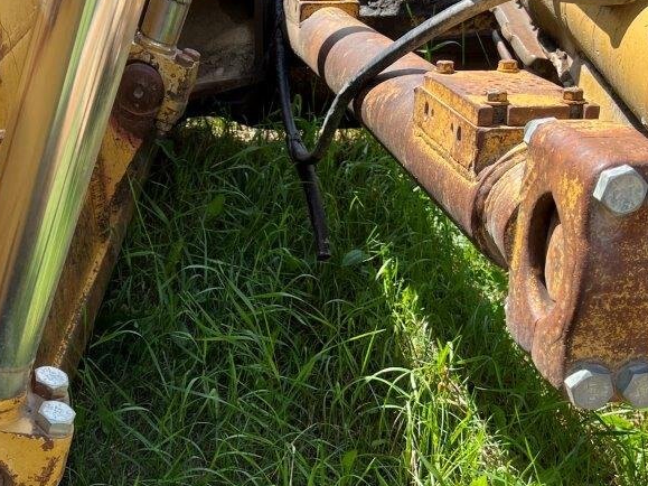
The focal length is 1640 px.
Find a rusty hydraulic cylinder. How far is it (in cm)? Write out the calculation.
Position in the image: (384, 102)
Endpoints: (303, 2), (501, 252)
Size in pixels = √((501 − 303)² + (252 − 2)²) = 319 px
Physical size ≈ 54.7 cm
Distance = focal length × physical size ÷ size in pixels = 1640 × 54.7 ÷ 319 = 281.2 cm
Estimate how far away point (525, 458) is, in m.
2.829
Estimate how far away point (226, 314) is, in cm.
316.7
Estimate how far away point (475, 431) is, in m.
2.867
